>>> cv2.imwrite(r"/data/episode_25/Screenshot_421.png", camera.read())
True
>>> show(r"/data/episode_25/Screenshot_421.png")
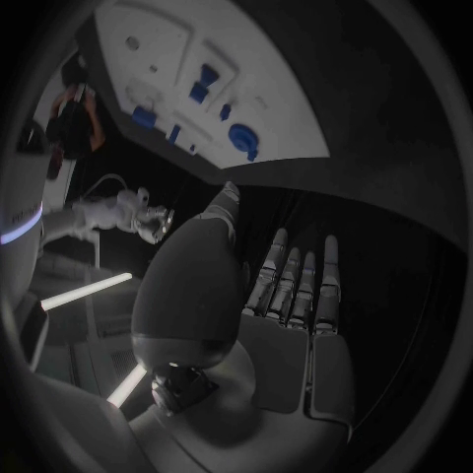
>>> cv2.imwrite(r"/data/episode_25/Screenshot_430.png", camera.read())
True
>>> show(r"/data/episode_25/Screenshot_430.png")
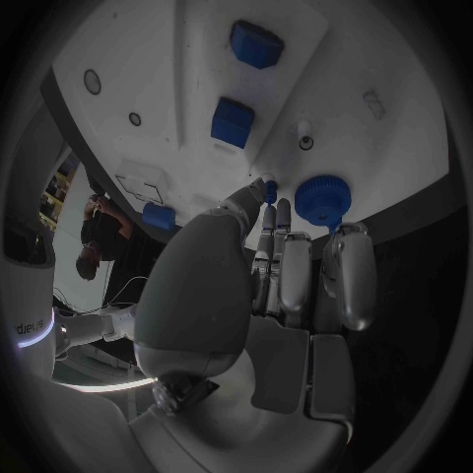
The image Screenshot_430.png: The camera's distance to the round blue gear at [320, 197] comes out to 0.11 m.
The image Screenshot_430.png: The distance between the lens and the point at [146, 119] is 0.08 m.
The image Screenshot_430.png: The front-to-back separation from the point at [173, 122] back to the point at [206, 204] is 0.11 m.
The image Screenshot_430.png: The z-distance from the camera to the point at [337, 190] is 0.10 m.
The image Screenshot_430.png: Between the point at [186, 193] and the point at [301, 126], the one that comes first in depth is the point at [301, 126].
